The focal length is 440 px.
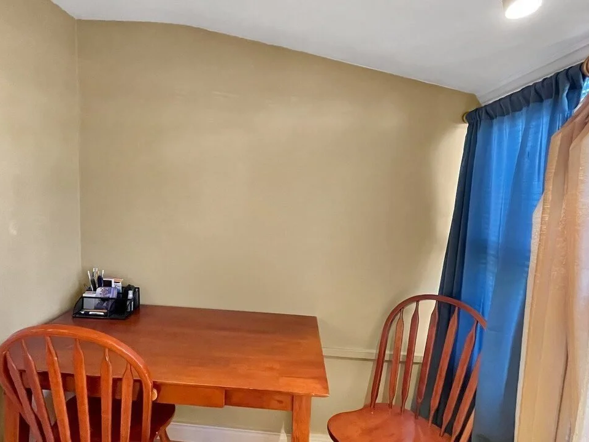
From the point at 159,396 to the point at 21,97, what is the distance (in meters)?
1.30

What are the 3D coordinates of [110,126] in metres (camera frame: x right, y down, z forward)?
(-0.92, -0.47, 2.14)

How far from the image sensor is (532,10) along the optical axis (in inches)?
45.0

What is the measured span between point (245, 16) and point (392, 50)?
628 mm

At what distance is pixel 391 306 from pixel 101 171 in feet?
5.30

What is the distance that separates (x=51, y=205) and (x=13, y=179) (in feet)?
0.94

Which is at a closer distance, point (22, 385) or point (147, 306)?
point (22, 385)

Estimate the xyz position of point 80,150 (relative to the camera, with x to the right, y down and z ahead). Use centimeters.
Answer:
(-108, -35, 215)

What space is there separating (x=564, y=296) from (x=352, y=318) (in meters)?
1.13

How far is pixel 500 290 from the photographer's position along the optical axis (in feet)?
5.17

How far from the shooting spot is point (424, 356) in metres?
2.05

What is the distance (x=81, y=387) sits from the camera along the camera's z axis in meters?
1.29

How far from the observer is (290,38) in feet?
6.42

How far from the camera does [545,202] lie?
4.36 ft

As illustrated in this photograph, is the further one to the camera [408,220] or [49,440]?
[408,220]

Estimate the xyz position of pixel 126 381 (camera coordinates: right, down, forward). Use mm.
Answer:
(-516, 491, 1309)

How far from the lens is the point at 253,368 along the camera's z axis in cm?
159

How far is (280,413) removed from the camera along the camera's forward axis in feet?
7.53

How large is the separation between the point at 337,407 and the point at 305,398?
0.93 meters

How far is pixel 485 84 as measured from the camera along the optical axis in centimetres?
195
